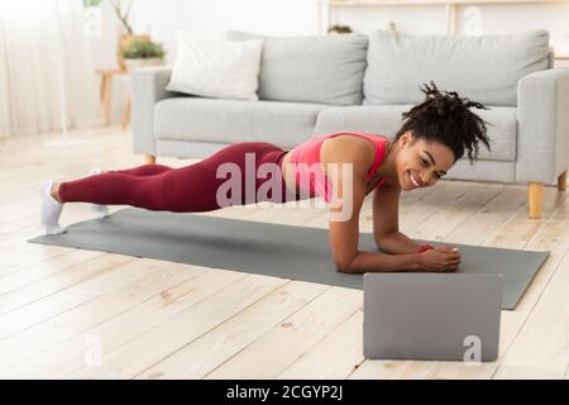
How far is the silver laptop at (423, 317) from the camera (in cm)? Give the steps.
Endpoints: (363, 315), (500, 318)
Physical size ≈ 29.1 cm
Size in the image = √((500 − 363)² + (318 − 315)²) = 137 px
Focal length ≈ 790 px
Depth = focal length × physical size / size in the image = 790 × 29.1 / 137 = 167.8 cm
